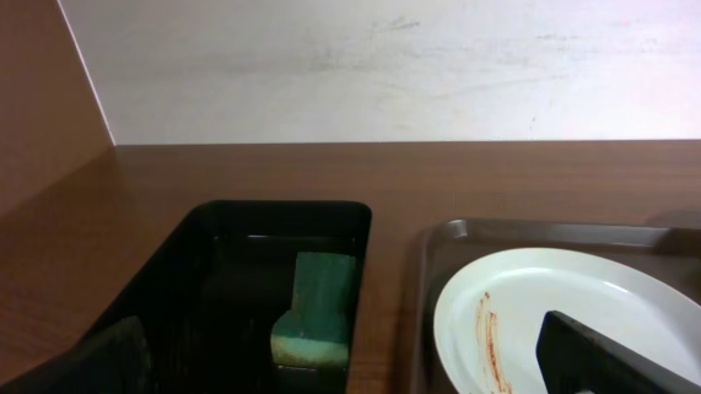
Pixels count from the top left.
Subtracting the depth of the spot at pixel x=454, y=10 from that of the spot at pixel x=387, y=124 gives 0.095 m.
The photo places the spot at pixel x=475, y=239 at a depth of 0.396 m.
The camera depth at the spot at pixel x=405, y=370 is 0.278 m.
Looking through the camera, the spot at pixel x=691, y=194 is about 0.437 m away.
The z-distance from the camera to the spot at pixel x=530, y=177 is 0.499 m.
